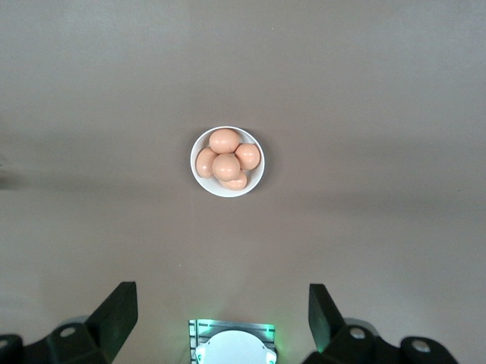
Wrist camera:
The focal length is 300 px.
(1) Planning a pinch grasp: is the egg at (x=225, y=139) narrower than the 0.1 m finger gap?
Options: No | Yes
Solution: Yes
